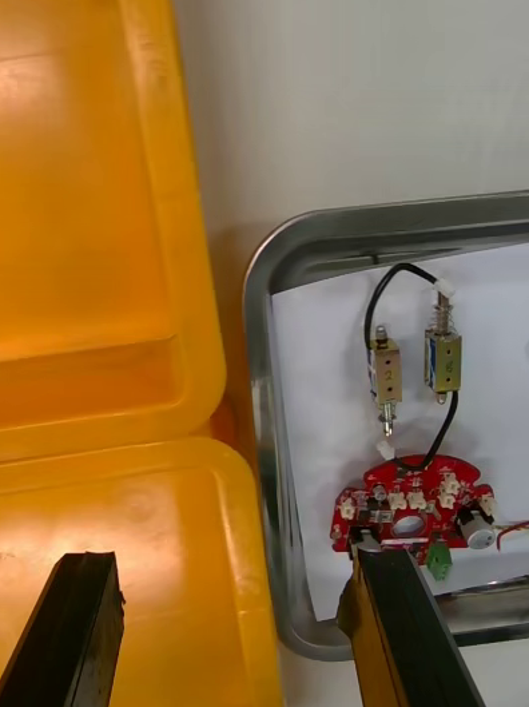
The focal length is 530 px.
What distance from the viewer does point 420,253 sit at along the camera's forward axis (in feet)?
0.854

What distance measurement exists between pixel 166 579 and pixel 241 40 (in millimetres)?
290

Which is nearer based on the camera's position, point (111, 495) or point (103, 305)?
point (103, 305)

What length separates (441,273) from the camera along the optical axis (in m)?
0.267

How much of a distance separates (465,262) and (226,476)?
0.159 m

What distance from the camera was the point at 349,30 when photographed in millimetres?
223

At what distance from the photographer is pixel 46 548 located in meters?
0.298

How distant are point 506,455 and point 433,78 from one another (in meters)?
0.208

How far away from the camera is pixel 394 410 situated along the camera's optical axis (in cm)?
28.2

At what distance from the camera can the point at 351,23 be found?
223mm

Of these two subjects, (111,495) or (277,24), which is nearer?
(277,24)

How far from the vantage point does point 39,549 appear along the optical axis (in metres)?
0.298

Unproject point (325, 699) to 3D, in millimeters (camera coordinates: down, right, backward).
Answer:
(233, 41, -369)

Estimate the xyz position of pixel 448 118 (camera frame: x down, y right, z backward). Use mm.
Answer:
(-110, 86, -242)

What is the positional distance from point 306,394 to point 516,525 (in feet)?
0.530

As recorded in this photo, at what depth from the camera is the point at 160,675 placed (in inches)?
13.49

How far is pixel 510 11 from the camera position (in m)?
0.228

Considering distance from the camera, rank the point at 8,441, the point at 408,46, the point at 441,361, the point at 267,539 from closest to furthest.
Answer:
1. the point at 8,441
2. the point at 408,46
3. the point at 441,361
4. the point at 267,539

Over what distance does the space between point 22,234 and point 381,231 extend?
6.45 inches

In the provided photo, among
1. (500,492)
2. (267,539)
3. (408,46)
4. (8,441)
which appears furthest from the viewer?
(500,492)

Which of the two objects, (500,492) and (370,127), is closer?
(370,127)

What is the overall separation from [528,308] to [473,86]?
11.5 centimetres

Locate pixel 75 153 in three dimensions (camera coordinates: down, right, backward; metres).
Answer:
(-0.090, -0.085, -0.226)
